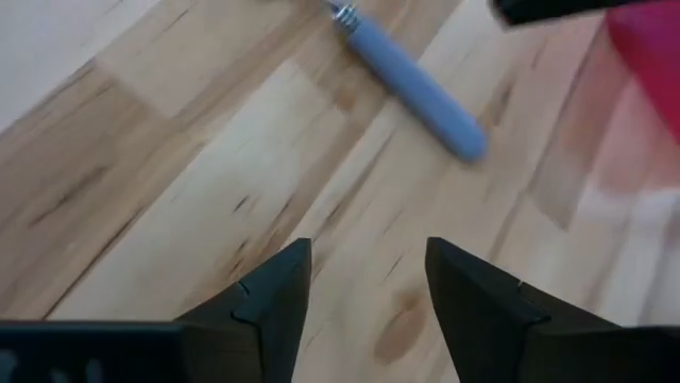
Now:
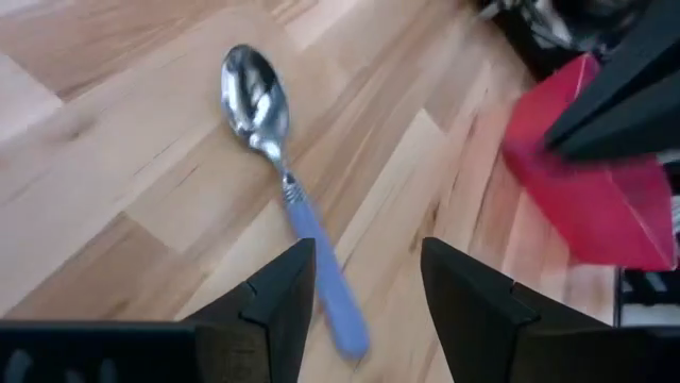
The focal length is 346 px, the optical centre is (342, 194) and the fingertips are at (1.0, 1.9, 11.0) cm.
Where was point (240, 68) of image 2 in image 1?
out of view
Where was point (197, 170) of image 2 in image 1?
[187, 14]
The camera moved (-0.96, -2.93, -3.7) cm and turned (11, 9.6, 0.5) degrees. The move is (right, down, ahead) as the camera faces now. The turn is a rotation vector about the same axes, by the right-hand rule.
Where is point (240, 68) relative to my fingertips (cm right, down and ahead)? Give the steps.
In image 1: out of view, so can't triangulate
Estimated depth ≈ 16.8 cm
Right of the camera = (x - centre x) * depth / focal length = (240 - 342) * 16.8 / 346 = -5.0 cm
Down from the camera = (y - centre y) * depth / focal length = (68 - 194) * 16.8 / 346 = -6.1 cm
From the fingertips = (right, down, depth) - fingertips = (-5.0, -6.1, 16.8) - (1.0, 1.9, 11.0) = (-6.0, -8.0, 5.8) cm
Is that point where the fingertips would close? no
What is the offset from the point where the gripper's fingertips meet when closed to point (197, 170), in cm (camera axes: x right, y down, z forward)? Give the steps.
In image 1: (187, 14)
Lens distortion: small
Corrected for the turn = (187, 14) rotated by (-11, -9.6, -0.5) degrees = (126, 81)
Shift in y = 81 - 170 = -89 px
Pixels from centre = 81 - 194 = -113 px
Depth = (focal length * move down - pixels from centre * move ahead) / shift = (346 * (-2.93) - (-113) * (-3.7)) / (-89) = (-1013.78 - 418.1) / (-89) = -1431.88 / (-89) = 16.1 cm
Right of the camera = (x - centre x) * depth / focal length = (197 - 342) * 16.1 / 346 = -6.7 cm
Down from the camera = (y - centre y) * depth / focal length = (170 - 194) * 16.1 / 346 = -1.1 cm
From the fingertips = (right, down, depth) - fingertips = (-6.7, -1.1, 16.1) - (1.0, 1.9, 11.0) = (-7.7, -3.0, 5.1) cm
Is that point where the fingertips would close? no
